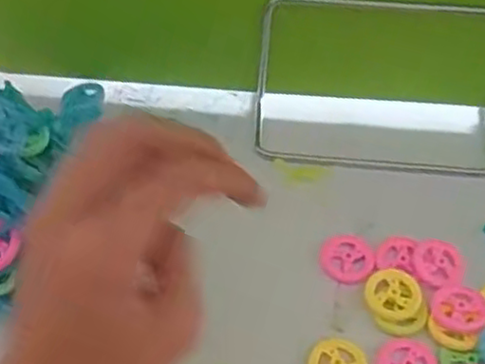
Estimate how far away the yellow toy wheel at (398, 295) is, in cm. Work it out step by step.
Edge pixels: (363, 295), (423, 295)
Actual size ≈ 3.3 cm
Apparent size = 423 - 363 = 60 px
Focal length ≈ 680 px
Depth = focal length × actual size / apparent size = 680 × 3.3 / 60 = 37.4 cm
